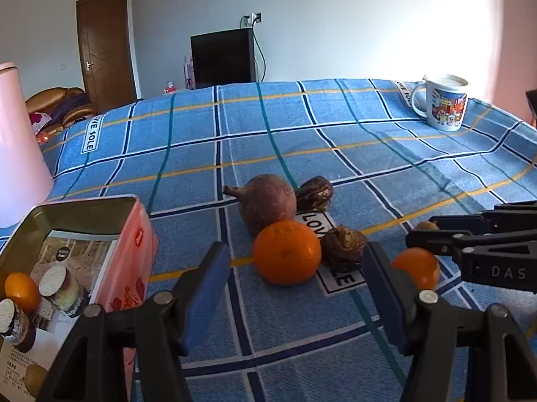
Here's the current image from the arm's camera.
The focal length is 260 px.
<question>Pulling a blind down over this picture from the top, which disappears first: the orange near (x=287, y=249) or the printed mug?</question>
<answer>The printed mug</answer>
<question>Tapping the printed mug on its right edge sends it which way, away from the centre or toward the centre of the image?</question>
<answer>Toward the centre</answer>
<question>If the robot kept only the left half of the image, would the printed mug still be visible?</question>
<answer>No</answer>
